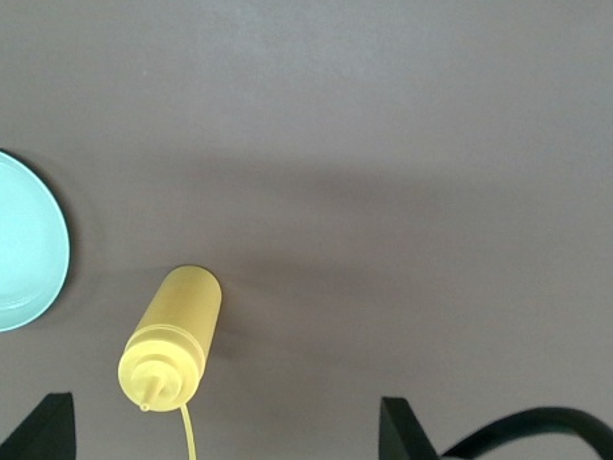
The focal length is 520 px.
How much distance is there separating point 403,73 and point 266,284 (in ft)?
0.81

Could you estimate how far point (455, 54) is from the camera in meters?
0.48

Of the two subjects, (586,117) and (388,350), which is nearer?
(586,117)

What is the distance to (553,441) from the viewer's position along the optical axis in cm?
59.7

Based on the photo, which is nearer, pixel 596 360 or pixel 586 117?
pixel 586 117

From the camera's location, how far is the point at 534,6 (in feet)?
1.56

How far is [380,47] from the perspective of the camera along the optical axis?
48.2cm

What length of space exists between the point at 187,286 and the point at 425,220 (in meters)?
0.24

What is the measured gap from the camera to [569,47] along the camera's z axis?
48.7cm

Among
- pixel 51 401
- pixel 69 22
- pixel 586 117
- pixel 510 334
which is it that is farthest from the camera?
pixel 510 334

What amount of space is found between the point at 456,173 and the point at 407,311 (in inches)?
5.91

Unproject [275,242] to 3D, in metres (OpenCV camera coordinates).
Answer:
(-0.032, 0.012, 0.528)

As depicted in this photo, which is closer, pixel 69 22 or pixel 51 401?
pixel 51 401

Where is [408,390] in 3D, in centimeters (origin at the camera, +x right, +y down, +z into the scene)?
(11.0, 17.4, 57.6)

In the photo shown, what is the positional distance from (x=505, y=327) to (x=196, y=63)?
0.41 meters

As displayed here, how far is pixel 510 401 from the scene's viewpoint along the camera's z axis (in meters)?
0.58

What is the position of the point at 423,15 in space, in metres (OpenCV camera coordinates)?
(0.106, -0.196, 0.476)

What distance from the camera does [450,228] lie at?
0.53 m

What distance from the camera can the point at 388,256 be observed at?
1.755 ft

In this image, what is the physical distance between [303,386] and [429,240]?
8.21 inches

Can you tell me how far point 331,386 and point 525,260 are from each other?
9.45 inches

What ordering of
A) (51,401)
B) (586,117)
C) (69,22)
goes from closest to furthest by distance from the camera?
(51,401) → (69,22) → (586,117)

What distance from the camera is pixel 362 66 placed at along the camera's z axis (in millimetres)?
486
